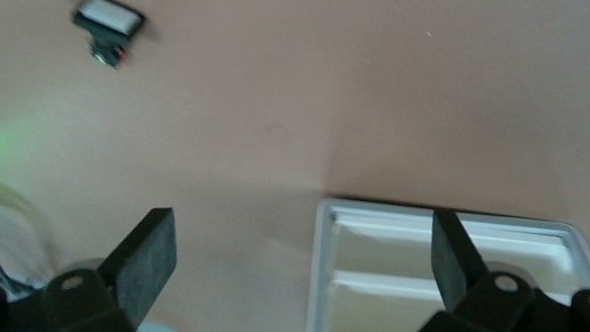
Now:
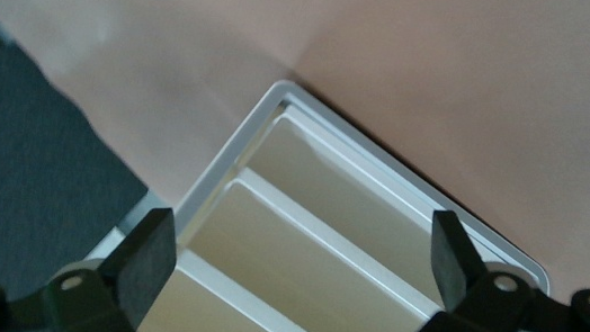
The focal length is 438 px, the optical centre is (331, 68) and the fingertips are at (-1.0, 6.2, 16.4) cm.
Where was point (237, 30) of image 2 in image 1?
[274, 186]
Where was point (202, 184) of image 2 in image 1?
[317, 297]
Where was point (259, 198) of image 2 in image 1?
[362, 287]
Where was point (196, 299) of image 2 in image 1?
out of view
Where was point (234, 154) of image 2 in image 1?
[324, 265]
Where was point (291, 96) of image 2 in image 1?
[334, 208]
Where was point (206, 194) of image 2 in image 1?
[323, 305]
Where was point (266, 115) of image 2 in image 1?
[327, 229]
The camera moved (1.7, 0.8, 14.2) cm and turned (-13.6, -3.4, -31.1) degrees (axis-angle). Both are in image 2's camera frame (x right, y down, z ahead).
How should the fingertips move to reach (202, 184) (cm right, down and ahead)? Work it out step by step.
In image 1: (317, 297)
Lens distortion: small
With the camera's turn undone = (317, 297) rotated by (13.6, 3.4, 31.1) degrees = (262, 152)
Disparity in x = 262 - 202 = 60 px
Pixels from centre = 262 - 331 = -69 px
Depth = (focal length * move right - pixels from centre * move ahead) / disparity = (438 * 1.7 - (-69) * 14.2) / 60 = (744.6 - (-979.8)) / 60 = 1724.4 / 60 = 28.7 cm
Right of the camera = (x - centre x) * depth / focal length = (202 - 331) * 28.7 / 438 = -8.5 cm
Down from the camera = (y - centre y) * depth / focal length = (184 - 68) * 28.7 / 438 = 7.6 cm
From the fingertips = (right, down, depth) - fingertips = (-8.5, 7.6, 28.7) - (-1.0, 6.2, 16.4) = (-7.5, 1.4, 12.3) cm
Between the fingers? no
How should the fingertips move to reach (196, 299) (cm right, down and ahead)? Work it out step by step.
In image 1: out of view, so can't triangulate
Depth by eye ~ 26.4 cm
Right of the camera = (x - centre x) * depth / focal length = (196 - 331) * 26.4 / 438 = -8.1 cm
Down from the camera = (y - centre y) * depth / focal length = (299 - 68) * 26.4 / 438 = 13.9 cm
From the fingertips = (right, down, depth) - fingertips = (-8.1, 13.9, 26.4) - (-1.0, 6.2, 16.4) = (-7.1, 7.7, 10.0) cm
Between the fingers? no
